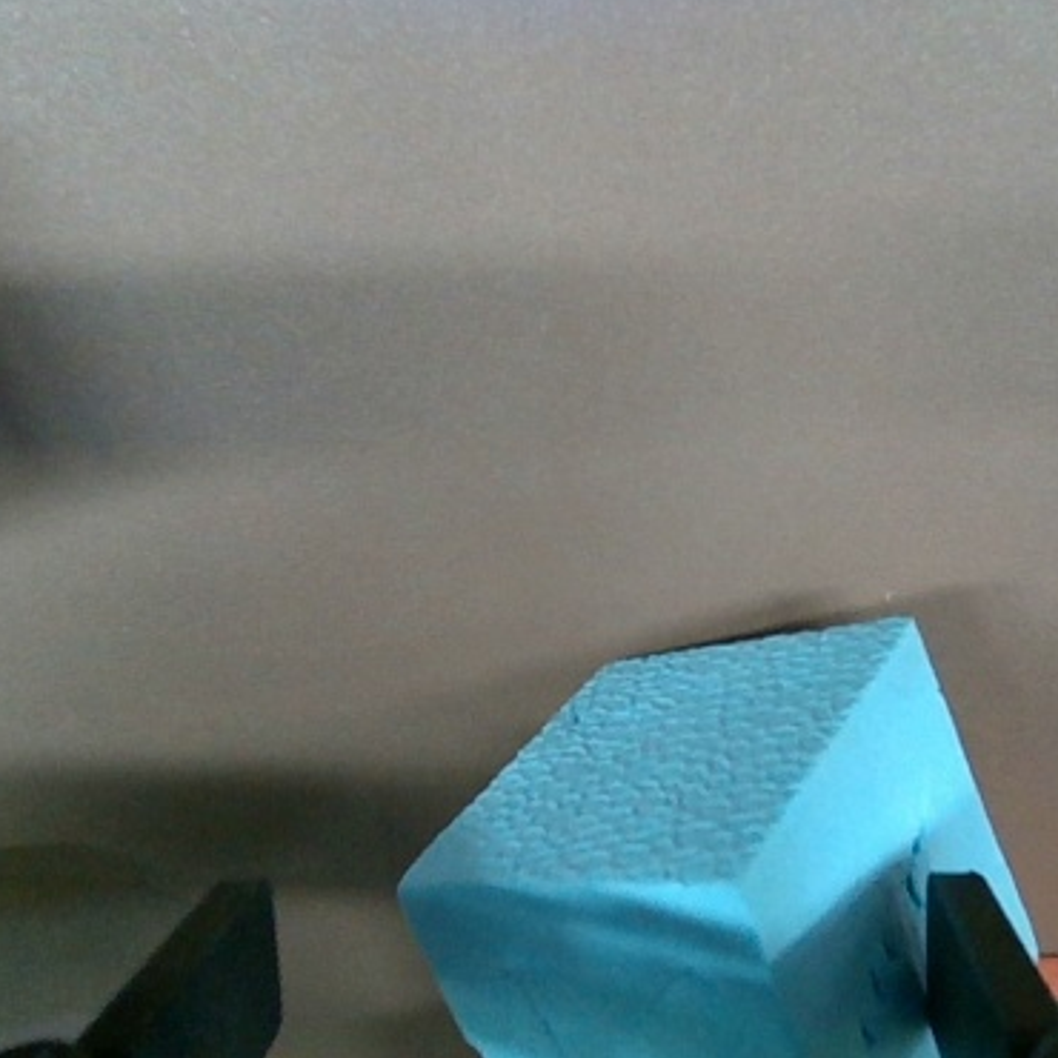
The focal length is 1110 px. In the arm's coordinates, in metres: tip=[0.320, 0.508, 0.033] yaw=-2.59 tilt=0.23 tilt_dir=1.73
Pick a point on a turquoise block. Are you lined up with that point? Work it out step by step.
Turquoise block: pixel (713, 916)
Where the gripper would land: (606, 893)
Offset right in the image ≈ 0.017 m
Offset up in the image ≈ 0.022 m (measured in the arm's xy plane; from this camera angle, the point appears below the landing spot)
Image right, in the arm's axes = (cos(yaw), sin(yaw)) = (cos(-2.59), sin(-2.59)) = (-0.852, -0.524)
Image up, in the arm's axes = (-sin(yaw), cos(yaw)) = (0.524, -0.852)
Move = offset right × image right + offset up × image up = 0.017 × (-0.852, -0.524) + 0.022 × (0.524, -0.852) = (-0.003, -0.028) m
Target = tip + move = (0.320, 0.508) + (-0.003, -0.028) = (0.317, 0.480) m
Distance to move = √((-0.003)² + (-0.028)²) = 0.028 m
Lined up (within 0.02 m)? 0.028 ≥ 0.02, so no
